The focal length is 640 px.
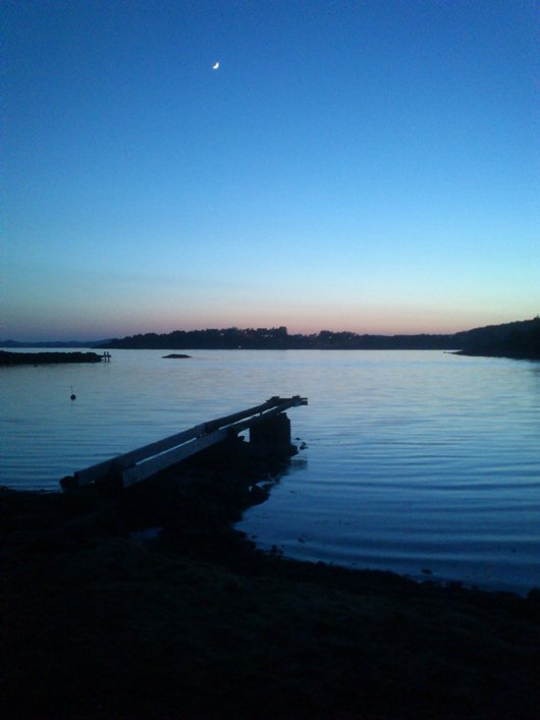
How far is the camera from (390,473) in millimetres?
15227

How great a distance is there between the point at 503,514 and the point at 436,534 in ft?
6.04

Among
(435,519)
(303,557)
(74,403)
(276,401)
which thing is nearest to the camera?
(303,557)

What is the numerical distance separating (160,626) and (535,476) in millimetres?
11453

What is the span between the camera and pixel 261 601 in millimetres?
6242

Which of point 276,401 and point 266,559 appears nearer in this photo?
point 266,559

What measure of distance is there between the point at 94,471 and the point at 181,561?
3207 mm

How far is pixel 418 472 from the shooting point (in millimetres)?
15312

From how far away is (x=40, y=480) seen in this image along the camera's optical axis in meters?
14.8

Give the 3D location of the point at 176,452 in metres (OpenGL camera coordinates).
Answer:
(-1.82, -1.81, -12.60)

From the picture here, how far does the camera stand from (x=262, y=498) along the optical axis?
13.0 m

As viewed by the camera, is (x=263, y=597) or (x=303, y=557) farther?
(x=303, y=557)

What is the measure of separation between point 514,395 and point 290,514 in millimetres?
30857

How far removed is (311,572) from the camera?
773 cm

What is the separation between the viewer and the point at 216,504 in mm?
11422

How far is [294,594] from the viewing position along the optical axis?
21.5ft

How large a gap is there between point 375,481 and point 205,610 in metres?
8.93

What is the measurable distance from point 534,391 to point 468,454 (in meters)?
26.7

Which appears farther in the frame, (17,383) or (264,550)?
(17,383)

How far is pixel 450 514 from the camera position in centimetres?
1115

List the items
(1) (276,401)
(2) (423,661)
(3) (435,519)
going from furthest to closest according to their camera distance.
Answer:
(1) (276,401), (3) (435,519), (2) (423,661)

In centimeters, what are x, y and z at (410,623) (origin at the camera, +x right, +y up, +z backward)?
(124, -234, -573)

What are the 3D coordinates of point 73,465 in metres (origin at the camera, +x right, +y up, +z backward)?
(-4.97, -2.69, -16.34)
